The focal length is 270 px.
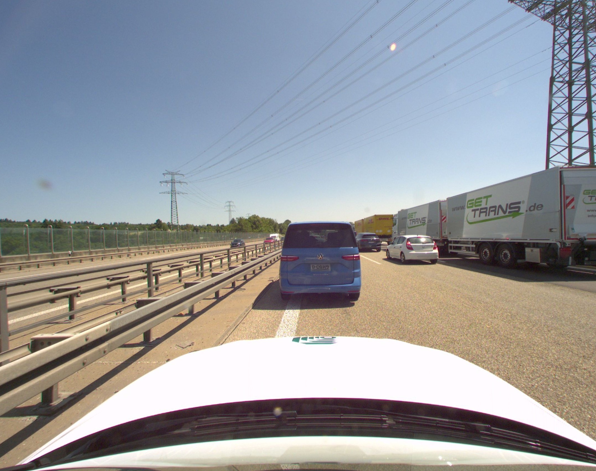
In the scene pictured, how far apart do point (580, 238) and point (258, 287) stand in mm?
10215

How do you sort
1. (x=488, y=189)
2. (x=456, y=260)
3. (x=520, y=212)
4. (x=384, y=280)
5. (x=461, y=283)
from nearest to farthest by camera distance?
(x=461, y=283), (x=384, y=280), (x=520, y=212), (x=488, y=189), (x=456, y=260)

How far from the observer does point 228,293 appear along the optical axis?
675 centimetres

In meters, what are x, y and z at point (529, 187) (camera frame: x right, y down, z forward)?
(8.65, -1.76, 9.65)

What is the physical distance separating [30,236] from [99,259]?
7.50m

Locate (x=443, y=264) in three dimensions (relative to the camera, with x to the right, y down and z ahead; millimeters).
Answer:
(7226, 1400, 12978)

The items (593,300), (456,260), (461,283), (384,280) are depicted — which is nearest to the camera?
(593,300)

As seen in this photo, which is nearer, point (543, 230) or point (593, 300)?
point (593, 300)

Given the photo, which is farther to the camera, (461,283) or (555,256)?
(555,256)

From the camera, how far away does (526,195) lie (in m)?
9.79

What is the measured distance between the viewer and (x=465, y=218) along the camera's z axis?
1379cm

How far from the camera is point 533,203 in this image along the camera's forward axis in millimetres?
9371

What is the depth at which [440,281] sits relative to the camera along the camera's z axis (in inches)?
328

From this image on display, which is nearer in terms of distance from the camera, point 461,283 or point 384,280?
point 461,283

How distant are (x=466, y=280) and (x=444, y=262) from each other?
5.80m

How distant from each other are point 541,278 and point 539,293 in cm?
278

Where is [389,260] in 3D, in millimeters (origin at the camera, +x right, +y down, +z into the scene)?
(5324, 1449, 15293)

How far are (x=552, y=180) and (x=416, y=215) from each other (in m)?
11.9

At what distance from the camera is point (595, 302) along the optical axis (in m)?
5.41

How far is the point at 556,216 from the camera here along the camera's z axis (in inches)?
337

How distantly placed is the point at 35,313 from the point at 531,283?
12.9m

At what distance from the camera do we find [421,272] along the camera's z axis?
1038 cm

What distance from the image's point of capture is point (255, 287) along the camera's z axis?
7.78 metres
